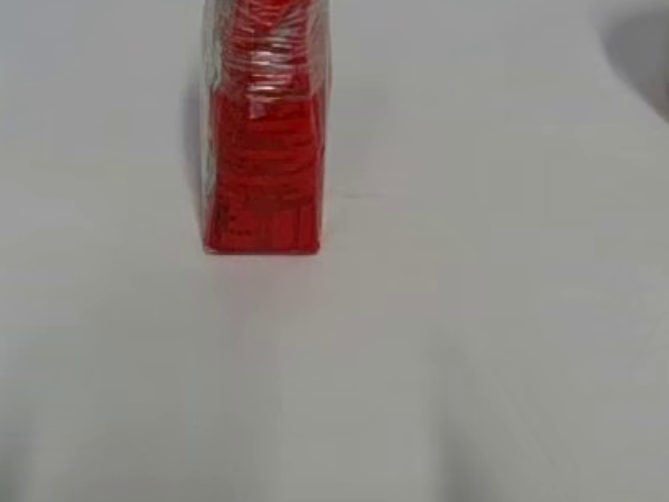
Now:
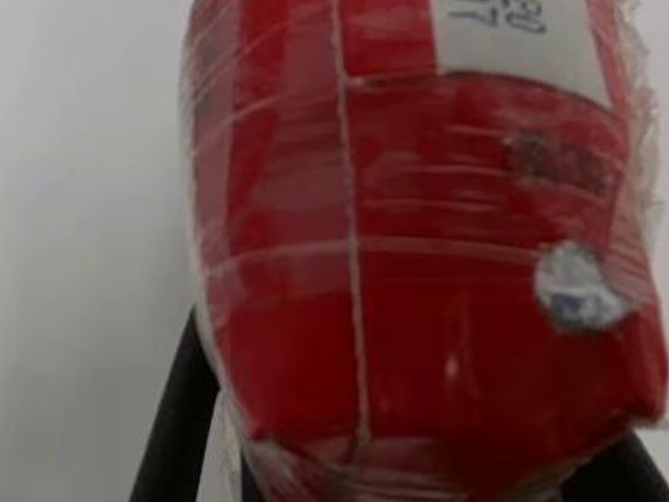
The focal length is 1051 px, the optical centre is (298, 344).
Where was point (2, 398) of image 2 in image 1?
[70, 129]
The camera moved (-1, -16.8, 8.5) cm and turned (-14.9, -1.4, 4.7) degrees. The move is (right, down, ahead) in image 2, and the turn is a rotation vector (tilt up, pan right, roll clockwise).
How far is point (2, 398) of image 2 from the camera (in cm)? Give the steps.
In image 1: (70, 129)
Lens distortion: small
With the camera's turn undone = (70, 129) rotated by (14.9, 1.4, -4.7) degrees = (47, -156)
Shift in y = -156 - 398 = -554 px
Pixels from centre = -156 - 344 = -500 px
Depth = (focal length * move down - pixels from centre * move ahead) / shift = (1051 * (-16.8) - (-500) * 8.5) / (-554) = (-17656.8 - (-4250)) / (-554) = -13406.8 / (-554) = 24.2 cm
